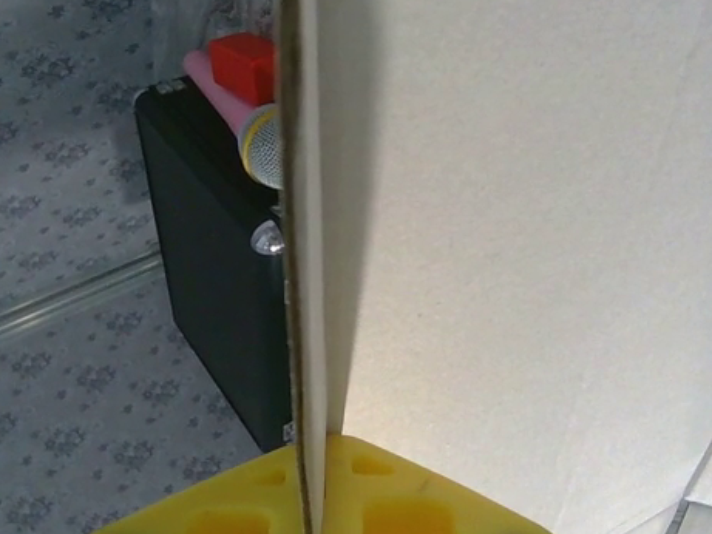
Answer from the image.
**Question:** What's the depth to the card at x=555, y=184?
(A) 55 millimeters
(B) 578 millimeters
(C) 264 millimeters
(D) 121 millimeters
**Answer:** D

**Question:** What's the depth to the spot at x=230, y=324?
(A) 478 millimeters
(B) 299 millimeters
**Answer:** A

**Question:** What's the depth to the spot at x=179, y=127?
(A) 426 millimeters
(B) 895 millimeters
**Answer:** A

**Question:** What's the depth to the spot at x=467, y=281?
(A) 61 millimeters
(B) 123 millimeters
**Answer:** B

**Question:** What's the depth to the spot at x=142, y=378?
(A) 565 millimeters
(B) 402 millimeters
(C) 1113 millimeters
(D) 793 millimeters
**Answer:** D

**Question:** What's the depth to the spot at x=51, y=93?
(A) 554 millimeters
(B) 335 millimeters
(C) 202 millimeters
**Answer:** A

